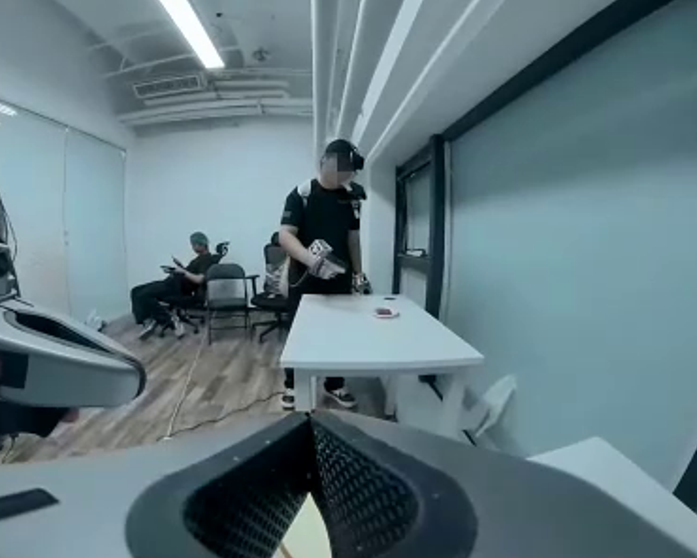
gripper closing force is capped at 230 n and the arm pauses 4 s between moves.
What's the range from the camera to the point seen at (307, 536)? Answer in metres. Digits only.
0.28
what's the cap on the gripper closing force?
230 n
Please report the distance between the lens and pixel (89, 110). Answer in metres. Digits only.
2.23
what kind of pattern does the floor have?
it has a wood-look plank pattern in brownish tones.
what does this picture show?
a person in a black t-shirt and a headset stands at a white table in a room, while someone else sits in the background.
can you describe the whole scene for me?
it's a room with pale walls, frosted-looking panels and exposed pipes along the ceiling. a person wearing a headset and something on their hands stands behind a white table with a small plate on it, and another person sits on a chair near the back wall. dark and grey machine parts show up close at the bottom and left.
